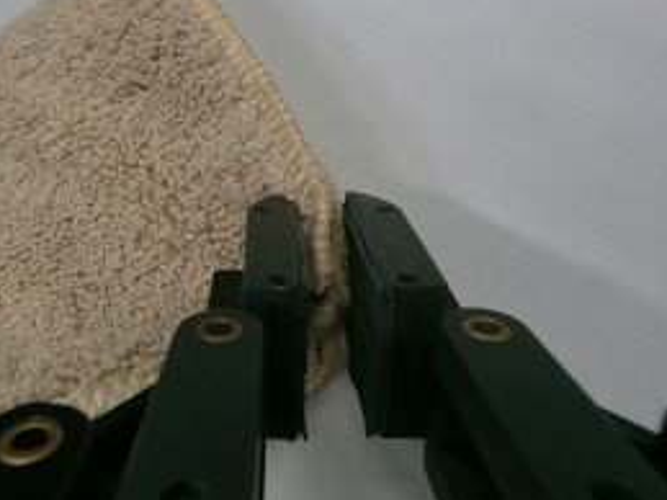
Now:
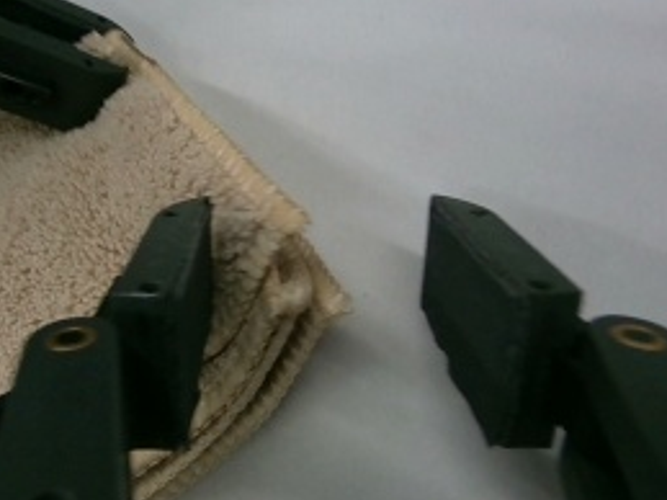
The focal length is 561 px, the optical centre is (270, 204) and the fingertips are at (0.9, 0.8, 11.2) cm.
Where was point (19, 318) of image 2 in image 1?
[60, 266]
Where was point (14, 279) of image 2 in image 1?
[55, 225]
